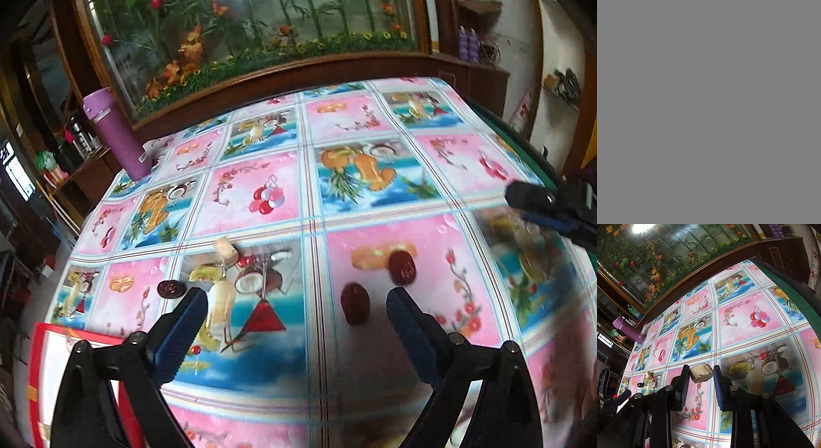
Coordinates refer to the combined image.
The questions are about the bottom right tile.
Find the difference in distance from the camera, the tan-brown chunk at pixel [701, 374] versus the spot at [668, 404]. Measure in centimeters. Answer in a sentence.
Seen from the camera, the tan-brown chunk at pixel [701, 374] lies further off than the spot at [668, 404] by about 4.7 centimeters.
Is the gap between the camera and the spot at [654, 334] smaller than 20 centimeters?
no
How far apart, point to point, are the tan-brown chunk at pixel [701, 374] and the spot at [633, 278], in centimeters? Answer in a sentence.
The direct distance between the tan-brown chunk at pixel [701, 374] and the spot at [633, 278] works out to 153.7 centimeters.
How far is the spot at [635, 350] to the spot at [654, 334], in centimeters? Answer in a sentence.
The estimated distance from the spot at [654, 334] to the spot at [635, 350] is 20.2 centimeters.
Estimate the distance between the camera and the spot at [633, 278]. Measure in centimeters. Answer in a sentence.
The camera sees the spot at [633, 278] at a depth of 97.9 centimeters.
